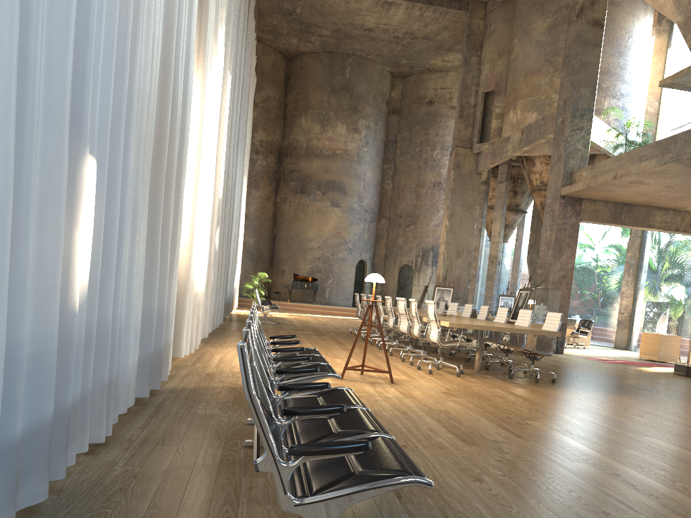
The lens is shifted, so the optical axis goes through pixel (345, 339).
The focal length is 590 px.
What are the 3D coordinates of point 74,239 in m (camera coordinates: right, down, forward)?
(-1.15, -0.42, 2.52)

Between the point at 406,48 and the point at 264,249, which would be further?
the point at 264,249

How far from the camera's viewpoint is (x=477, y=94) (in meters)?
21.0

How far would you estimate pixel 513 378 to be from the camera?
8.70m

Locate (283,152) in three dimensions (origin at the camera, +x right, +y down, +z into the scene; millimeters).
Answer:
(-2936, -8772, 27897)

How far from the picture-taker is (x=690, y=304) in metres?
35.6

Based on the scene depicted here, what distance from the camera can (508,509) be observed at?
3.05 m

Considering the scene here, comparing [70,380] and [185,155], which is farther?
[185,155]

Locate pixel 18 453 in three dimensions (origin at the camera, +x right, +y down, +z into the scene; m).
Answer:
(-1.16, 0.40, 2.10)

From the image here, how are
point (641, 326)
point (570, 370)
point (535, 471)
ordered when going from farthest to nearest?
1. point (641, 326)
2. point (570, 370)
3. point (535, 471)

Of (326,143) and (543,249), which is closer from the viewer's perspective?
(543,249)

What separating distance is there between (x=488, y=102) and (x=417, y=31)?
14.4ft

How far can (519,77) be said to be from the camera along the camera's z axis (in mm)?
18401

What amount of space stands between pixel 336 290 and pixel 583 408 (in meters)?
21.2

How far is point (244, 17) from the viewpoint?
40.9 feet

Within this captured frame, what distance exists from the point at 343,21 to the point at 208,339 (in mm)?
18319

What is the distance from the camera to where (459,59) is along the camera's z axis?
2580cm

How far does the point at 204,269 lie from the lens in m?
8.28

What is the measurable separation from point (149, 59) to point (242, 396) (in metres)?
2.83

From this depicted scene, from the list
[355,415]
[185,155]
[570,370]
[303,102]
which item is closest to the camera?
[355,415]

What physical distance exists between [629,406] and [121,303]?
5.95 m

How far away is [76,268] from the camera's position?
254 cm

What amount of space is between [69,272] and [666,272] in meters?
39.0
